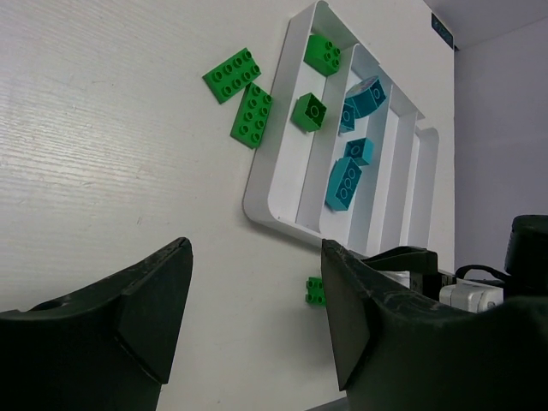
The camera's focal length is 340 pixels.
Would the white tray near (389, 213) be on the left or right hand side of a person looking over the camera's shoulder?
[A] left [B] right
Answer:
B
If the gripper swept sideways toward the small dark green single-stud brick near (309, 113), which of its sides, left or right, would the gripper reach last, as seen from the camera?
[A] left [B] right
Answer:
B
